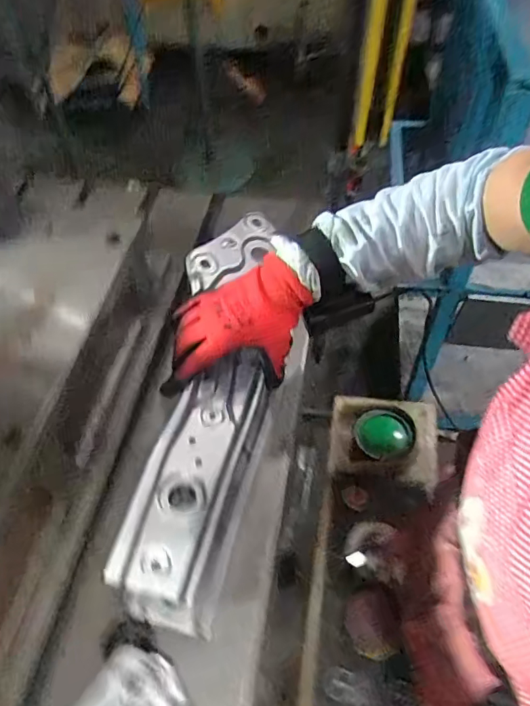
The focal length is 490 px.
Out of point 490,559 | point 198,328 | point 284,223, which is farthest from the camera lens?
point 284,223

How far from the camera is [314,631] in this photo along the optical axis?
558 millimetres

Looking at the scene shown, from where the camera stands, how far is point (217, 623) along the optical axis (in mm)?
441

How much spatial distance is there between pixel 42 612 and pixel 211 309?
31.5cm

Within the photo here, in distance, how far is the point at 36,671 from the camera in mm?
426

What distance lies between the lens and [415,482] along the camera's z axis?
0.641 m

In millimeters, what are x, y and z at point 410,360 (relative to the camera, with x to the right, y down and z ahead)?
(499, 24, 1690)

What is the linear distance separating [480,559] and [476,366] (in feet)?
4.569

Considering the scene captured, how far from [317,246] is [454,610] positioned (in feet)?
1.049

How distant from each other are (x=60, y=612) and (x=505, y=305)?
988mm

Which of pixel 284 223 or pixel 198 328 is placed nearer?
pixel 198 328

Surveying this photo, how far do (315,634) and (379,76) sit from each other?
73.1 cm

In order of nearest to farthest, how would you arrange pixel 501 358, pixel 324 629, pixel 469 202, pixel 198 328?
1. pixel 469 202
2. pixel 198 328
3. pixel 324 629
4. pixel 501 358

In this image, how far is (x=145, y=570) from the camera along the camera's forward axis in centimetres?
40.3

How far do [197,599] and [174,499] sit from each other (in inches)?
3.34

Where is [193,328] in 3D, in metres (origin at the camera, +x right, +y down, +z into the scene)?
(-0.069, -0.024, 0.478)

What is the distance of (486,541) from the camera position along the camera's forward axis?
0.895ft

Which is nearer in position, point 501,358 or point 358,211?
point 358,211

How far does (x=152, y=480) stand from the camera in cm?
44.3

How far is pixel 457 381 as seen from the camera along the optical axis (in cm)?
156.7

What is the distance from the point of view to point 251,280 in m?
0.477

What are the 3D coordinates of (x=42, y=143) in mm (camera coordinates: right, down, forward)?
(-310, -291, 685)

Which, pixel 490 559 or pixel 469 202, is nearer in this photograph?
pixel 490 559
